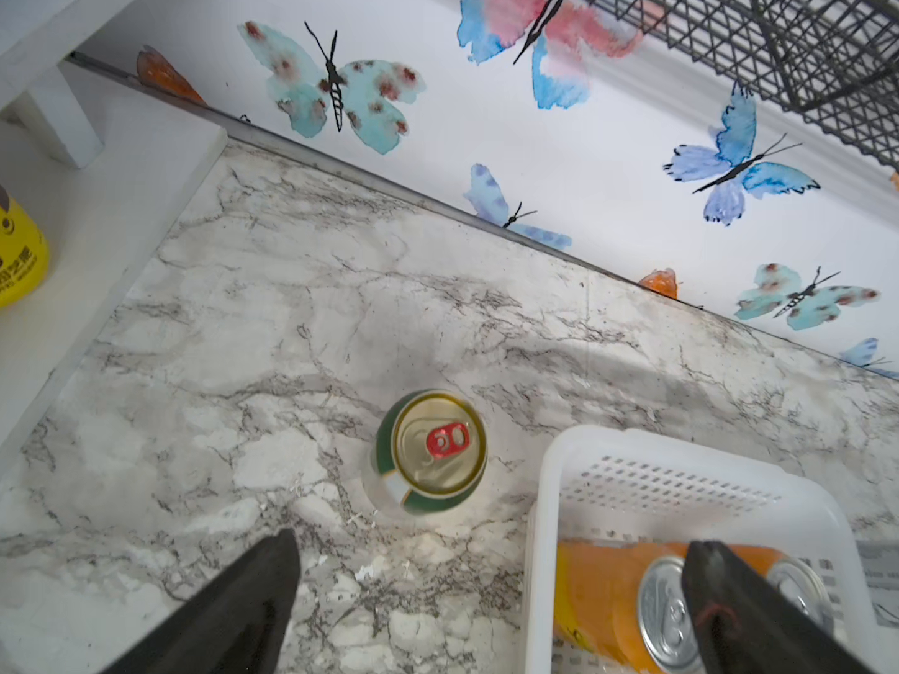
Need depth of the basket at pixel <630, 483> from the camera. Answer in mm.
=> 311mm.
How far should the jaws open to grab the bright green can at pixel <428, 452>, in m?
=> My estimate is 0.061m.
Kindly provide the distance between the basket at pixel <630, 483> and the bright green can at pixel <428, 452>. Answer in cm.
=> 17.0cm or so.
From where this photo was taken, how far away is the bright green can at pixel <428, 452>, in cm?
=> Depth: 22.3cm.
